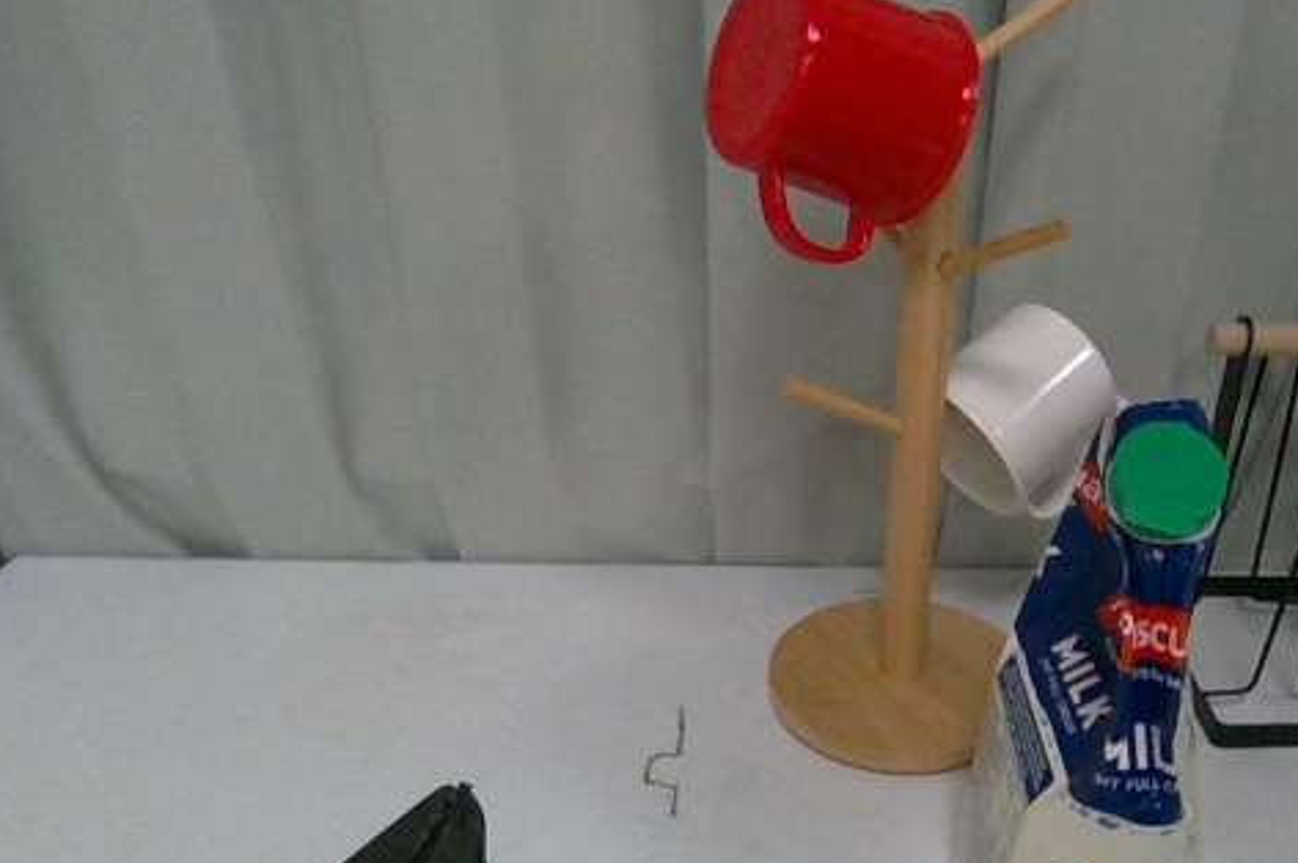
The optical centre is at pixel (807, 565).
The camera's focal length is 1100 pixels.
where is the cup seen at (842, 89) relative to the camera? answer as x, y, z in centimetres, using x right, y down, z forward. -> (1.1, -14.9, 34.2)
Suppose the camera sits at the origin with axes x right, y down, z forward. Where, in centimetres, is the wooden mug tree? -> (3.3, 5.3, 51.7)
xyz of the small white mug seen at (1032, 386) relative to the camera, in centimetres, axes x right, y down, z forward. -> (9.3, -7.5, 45.8)
